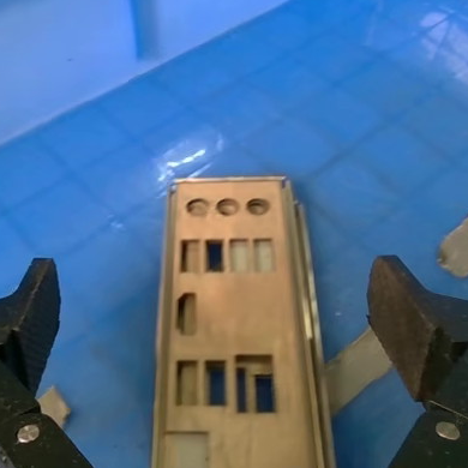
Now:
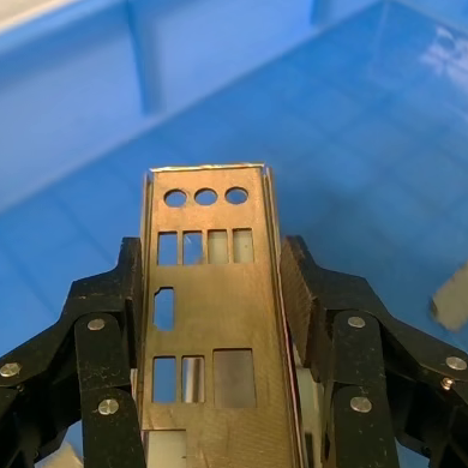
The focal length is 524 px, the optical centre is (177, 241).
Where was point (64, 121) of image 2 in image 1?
[53, 61]
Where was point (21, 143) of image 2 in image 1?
[6, 81]
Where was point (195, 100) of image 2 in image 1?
[191, 49]
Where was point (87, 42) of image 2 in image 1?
out of view
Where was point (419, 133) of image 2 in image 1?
[424, 85]
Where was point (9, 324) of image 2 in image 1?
out of view
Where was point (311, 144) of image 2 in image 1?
[312, 94]
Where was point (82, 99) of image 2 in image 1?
[72, 37]
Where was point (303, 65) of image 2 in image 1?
[303, 18]
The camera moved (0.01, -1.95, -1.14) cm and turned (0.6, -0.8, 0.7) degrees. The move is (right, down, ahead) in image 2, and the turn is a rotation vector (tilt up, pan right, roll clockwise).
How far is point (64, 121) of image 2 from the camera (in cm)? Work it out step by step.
Match in image 1: (53, 61)
Lens distortion: small
With the camera's turn undone = (53, 61) rotated by (-0.6, 0.8, -0.7) degrees = (59, 69)
Disparity in y = 69 - 121 = -52 px
Pixels from centre = 69 - 241 = -172 px
Depth = (focal length * move down - pixels from centre * move ahead) / disparity = (524 * (-1.95) - (-172) * (-1.14)) / (-52) = (-1021.8 - 196.08) / (-52) = -1217.88 / (-52) = 23.4 cm
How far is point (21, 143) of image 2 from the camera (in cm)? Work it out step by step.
Match in image 1: (6, 81)
Lens distortion: small
With the camera's turn undone = (6, 81) rotated by (-0.6, 0.8, -0.7) degrees = (13, 90)
Disparity in y = 90 - 143 = -53 px
Pixels from centre = 90 - 241 = -151 px
Depth = (focal length * move down - pixels from centre * move ahead) / disparity = (524 * (-1.95) - (-151) * (-1.14)) / (-53) = (-1021.8 - 172.14) / (-53) = -1193.94 / (-53) = 22.5 cm
